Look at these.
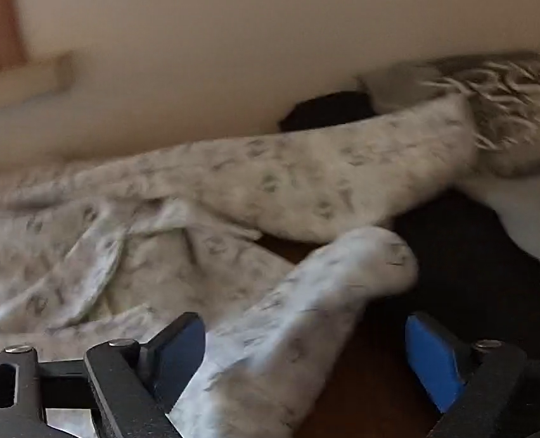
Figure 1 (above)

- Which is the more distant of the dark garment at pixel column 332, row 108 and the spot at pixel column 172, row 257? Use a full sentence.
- As for the dark garment at pixel column 332, row 108 and the spot at pixel column 172, row 257, the farther away is the dark garment at pixel column 332, row 108.
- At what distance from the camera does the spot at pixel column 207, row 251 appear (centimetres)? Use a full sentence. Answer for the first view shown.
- The z-distance from the camera to the spot at pixel column 207, row 251 is 25 cm.
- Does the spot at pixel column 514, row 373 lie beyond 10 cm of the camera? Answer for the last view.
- no
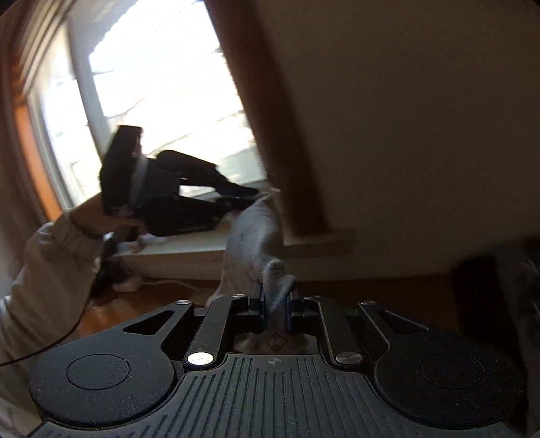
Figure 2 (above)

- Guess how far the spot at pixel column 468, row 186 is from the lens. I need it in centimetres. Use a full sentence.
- The spot at pixel column 468, row 186 has a depth from the camera of 32 cm.
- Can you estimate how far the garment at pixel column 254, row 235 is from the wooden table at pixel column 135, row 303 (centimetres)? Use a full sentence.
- The garment at pixel column 254, row 235 lies at a distance from the wooden table at pixel column 135, row 303 of about 65 cm.
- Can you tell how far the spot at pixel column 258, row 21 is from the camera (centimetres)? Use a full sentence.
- The z-distance from the camera to the spot at pixel column 258, row 21 is 33 cm.
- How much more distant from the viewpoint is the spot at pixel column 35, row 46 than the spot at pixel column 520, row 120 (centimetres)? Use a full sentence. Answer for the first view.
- From the camera, the spot at pixel column 35, row 46 is more distant than the spot at pixel column 520, row 120 by 7 cm.
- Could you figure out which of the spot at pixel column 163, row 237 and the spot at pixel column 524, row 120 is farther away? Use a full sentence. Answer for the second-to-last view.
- Of the spot at pixel column 163, row 237 and the spot at pixel column 524, row 120, the one with the larger depth is the spot at pixel column 524, row 120.
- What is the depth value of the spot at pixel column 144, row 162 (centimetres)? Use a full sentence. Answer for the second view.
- The camera is separated from the spot at pixel column 144, row 162 by 30 cm.
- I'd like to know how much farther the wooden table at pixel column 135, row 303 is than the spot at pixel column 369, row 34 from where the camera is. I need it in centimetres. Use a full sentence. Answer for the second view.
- From the camera, the wooden table at pixel column 135, row 303 is more distant than the spot at pixel column 369, row 34 by 37 cm.
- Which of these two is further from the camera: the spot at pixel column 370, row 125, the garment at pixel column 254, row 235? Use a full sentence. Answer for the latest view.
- Of the two, the spot at pixel column 370, row 125 and the garment at pixel column 254, row 235, the farther is the spot at pixel column 370, row 125.
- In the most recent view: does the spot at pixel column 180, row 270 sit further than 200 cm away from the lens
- no
